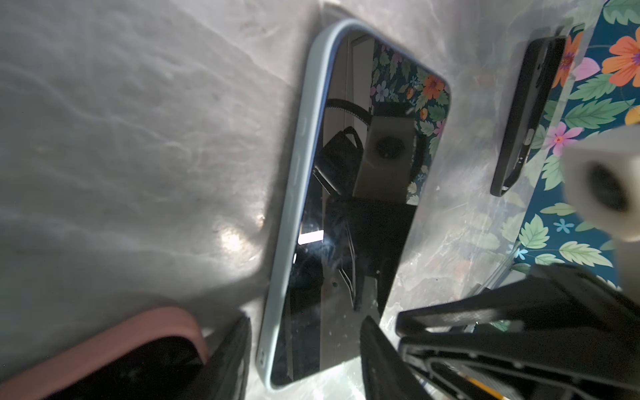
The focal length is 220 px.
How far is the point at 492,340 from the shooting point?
0.329ft

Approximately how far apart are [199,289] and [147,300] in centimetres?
1.5

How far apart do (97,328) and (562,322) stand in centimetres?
19.3

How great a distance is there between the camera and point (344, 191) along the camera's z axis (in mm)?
93

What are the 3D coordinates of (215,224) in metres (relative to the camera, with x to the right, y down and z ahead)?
(-0.031, 0.007, 0.076)

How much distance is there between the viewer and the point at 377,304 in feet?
0.441

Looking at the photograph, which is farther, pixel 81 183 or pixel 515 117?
pixel 515 117

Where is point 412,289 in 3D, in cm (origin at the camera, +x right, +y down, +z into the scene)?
(9.8, 7.5, 20.5)

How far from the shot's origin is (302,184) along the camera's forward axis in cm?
8.3

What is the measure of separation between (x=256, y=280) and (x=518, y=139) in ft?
1.031

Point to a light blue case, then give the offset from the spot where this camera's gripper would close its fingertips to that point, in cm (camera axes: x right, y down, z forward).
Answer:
[294,173], offset (-0.4, -6.1, -1.0)

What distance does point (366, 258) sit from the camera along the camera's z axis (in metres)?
0.115

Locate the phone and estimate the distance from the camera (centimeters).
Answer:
(346, 225), 9.9 centimeters

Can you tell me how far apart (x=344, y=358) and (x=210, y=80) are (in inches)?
5.72

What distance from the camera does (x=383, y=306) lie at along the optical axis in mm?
139

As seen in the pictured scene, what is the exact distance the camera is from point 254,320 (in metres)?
0.100

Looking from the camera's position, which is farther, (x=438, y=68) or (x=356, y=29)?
(x=438, y=68)

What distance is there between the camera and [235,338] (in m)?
0.079

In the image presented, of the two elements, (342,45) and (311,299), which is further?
(311,299)
